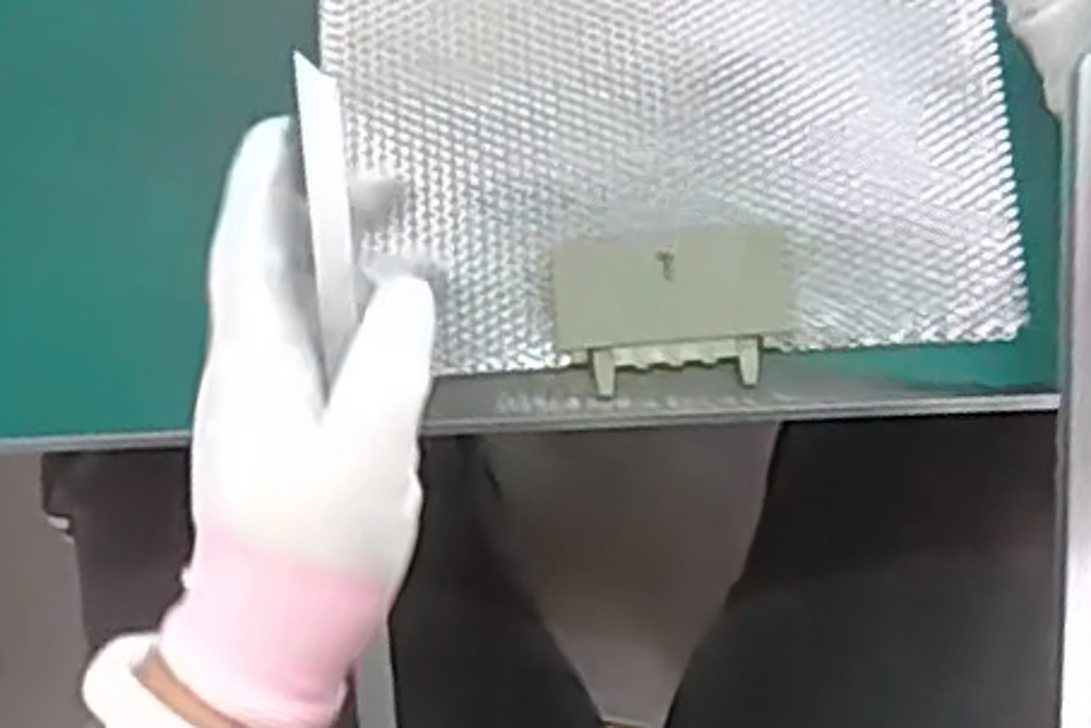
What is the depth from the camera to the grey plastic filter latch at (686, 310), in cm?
49.5
